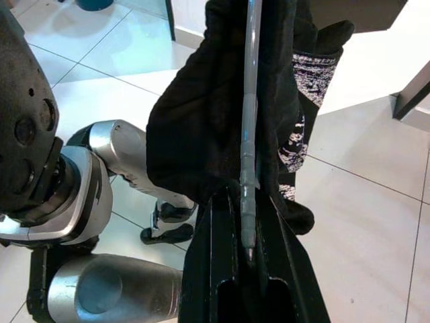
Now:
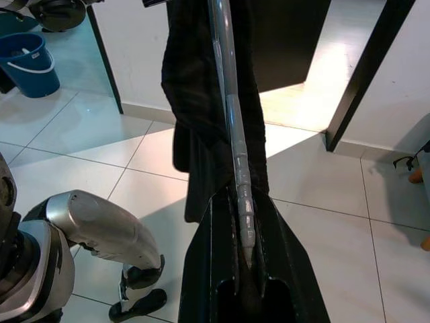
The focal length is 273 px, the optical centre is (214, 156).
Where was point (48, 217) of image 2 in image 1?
[90, 144]
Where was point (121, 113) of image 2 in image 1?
[173, 39]
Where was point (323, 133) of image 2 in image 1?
[394, 96]
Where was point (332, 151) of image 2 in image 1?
[399, 119]
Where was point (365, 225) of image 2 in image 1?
[415, 207]
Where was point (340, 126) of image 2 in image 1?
[418, 94]
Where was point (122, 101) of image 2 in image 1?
[176, 26]
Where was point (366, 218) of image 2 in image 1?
[418, 200]
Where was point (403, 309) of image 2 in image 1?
out of view
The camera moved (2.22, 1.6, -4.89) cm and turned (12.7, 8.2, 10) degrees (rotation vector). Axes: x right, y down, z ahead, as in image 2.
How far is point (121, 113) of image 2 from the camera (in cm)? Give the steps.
In image 1: (173, 39)
Lens distortion: small
With the camera's turn undone = (173, 39) rotated by (-12.7, -8.2, -10) degrees = (122, 114)
Parallax in x = 122 − 121 = 1 px, too small to triangulate
Depth by eye ≈ 128.0 cm
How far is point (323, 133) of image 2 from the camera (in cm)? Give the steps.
In image 1: (394, 96)
Lens distortion: small
With the camera's turn undone = (394, 96) rotated by (-12.7, -8.2, -10) degrees = (331, 136)
Parallax in x = 331 − 323 = 8 px, too small to triangulate
Depth by eye ≈ 129.1 cm
